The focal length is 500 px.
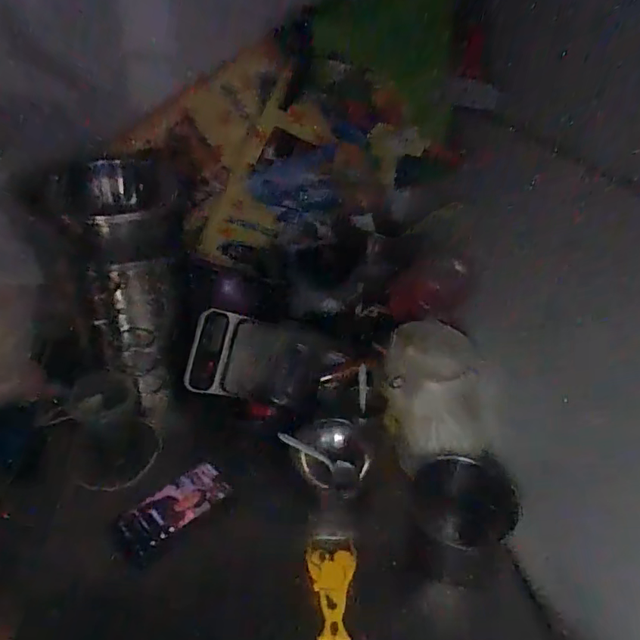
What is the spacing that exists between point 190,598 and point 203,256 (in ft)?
1.463

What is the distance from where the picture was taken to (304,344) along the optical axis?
77.4 centimetres

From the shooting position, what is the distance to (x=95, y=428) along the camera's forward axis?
78.2cm

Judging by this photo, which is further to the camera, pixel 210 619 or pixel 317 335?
pixel 317 335

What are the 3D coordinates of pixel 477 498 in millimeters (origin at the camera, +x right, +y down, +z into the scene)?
(210, 238, 659)

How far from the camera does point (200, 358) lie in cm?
76.2

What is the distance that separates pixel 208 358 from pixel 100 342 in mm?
160

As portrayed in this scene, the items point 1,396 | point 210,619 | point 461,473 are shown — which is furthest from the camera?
point 1,396

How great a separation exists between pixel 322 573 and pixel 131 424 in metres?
0.386

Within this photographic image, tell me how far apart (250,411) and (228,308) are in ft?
0.547

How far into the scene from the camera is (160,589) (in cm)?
60.0

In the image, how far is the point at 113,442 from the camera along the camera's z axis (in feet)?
2.582

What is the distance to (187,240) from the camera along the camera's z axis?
69.8 centimetres

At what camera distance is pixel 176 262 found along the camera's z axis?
28.19 inches

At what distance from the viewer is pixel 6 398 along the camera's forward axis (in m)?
0.757

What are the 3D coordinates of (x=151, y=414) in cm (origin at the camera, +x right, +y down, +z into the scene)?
(-26.8, 15.0, 78.8)

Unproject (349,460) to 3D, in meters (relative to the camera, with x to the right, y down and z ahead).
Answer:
(0.042, 0.201, 0.709)

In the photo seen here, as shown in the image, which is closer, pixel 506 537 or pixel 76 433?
pixel 506 537

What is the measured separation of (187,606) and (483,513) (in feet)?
1.269

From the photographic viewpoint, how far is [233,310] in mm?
764

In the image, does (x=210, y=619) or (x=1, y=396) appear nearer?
(x=210, y=619)

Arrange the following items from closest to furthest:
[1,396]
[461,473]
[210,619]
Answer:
[210,619] → [461,473] → [1,396]

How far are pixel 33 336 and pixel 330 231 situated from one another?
47.1 cm
